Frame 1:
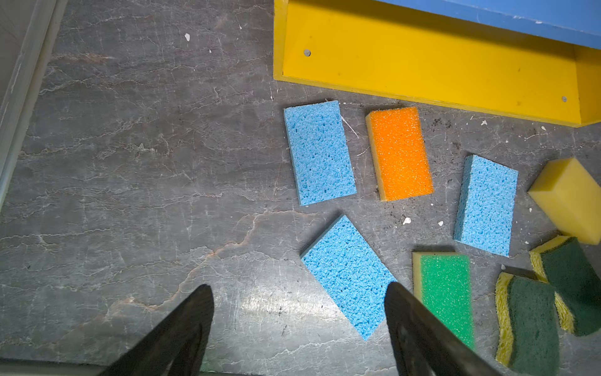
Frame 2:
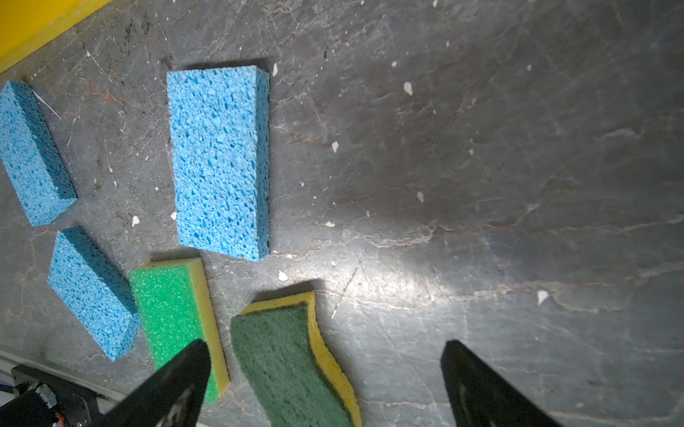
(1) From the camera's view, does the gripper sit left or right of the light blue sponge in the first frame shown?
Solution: left
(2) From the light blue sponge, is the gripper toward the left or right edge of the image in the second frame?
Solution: right
